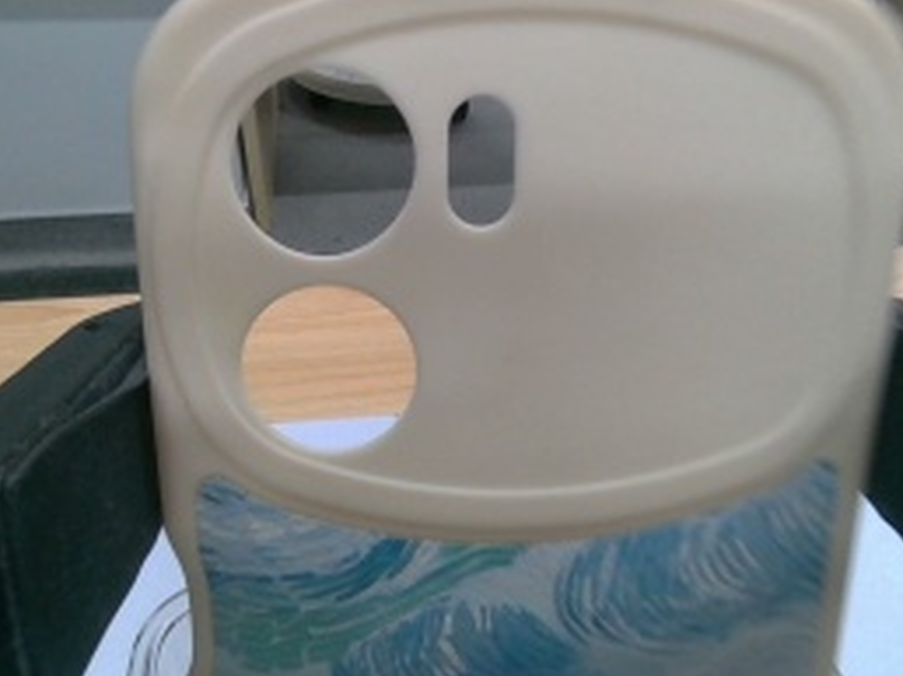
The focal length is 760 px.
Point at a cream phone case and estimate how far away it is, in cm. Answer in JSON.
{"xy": [530, 302], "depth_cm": 7.7}
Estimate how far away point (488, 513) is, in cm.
8.2
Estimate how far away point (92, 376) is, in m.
0.076
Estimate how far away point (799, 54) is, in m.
0.071
